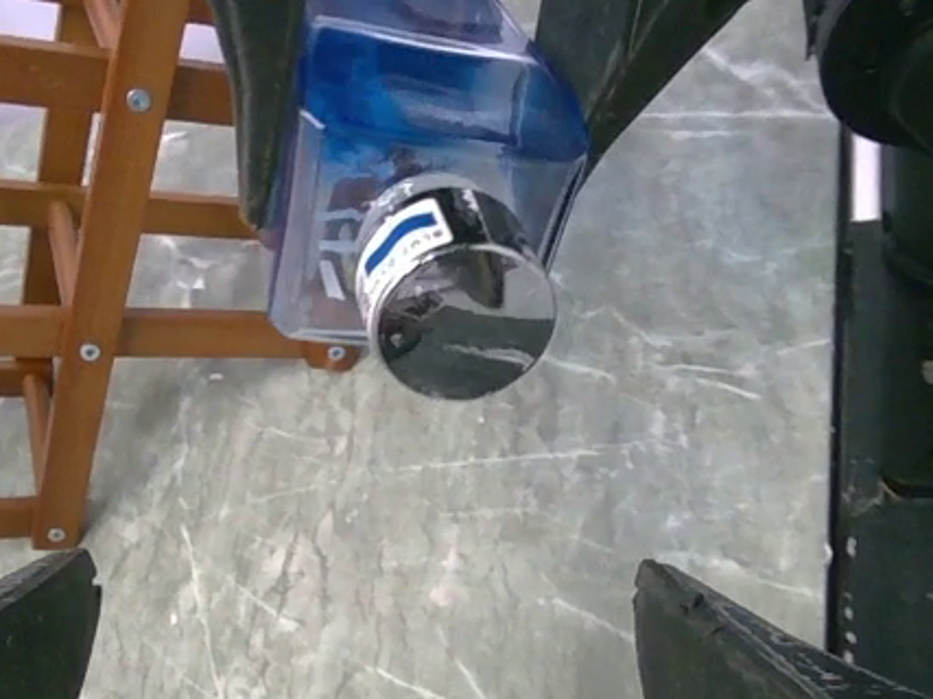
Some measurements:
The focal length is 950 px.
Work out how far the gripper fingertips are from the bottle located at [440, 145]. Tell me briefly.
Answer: About 8.4 centimetres from the bottle located at [440, 145].
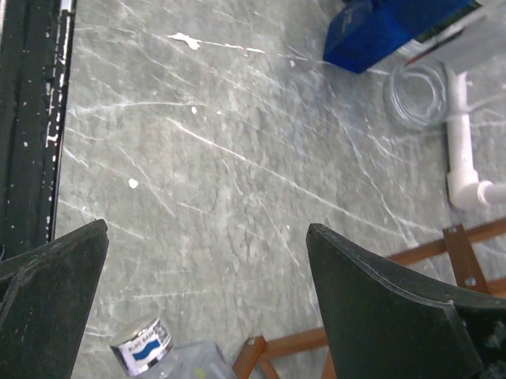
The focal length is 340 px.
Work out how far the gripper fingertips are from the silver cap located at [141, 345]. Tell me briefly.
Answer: About 9.7 centimetres from the silver cap located at [141, 345].
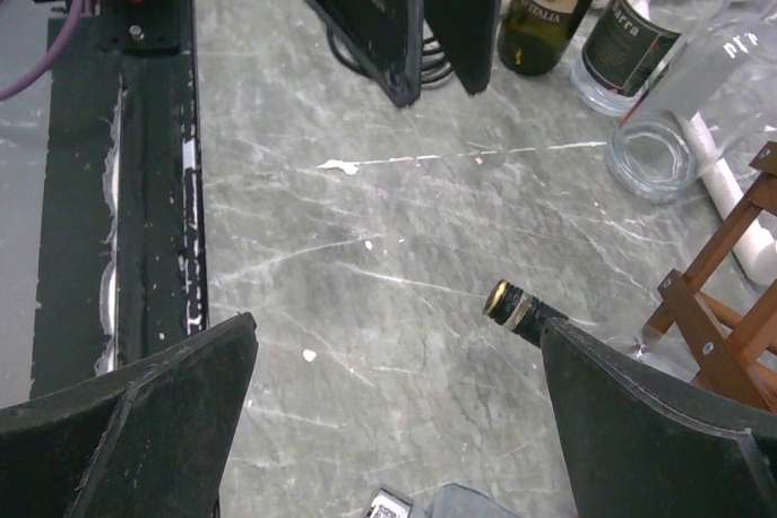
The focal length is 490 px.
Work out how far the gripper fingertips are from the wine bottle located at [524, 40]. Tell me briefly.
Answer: About 43.9 centimetres from the wine bottle located at [524, 40].
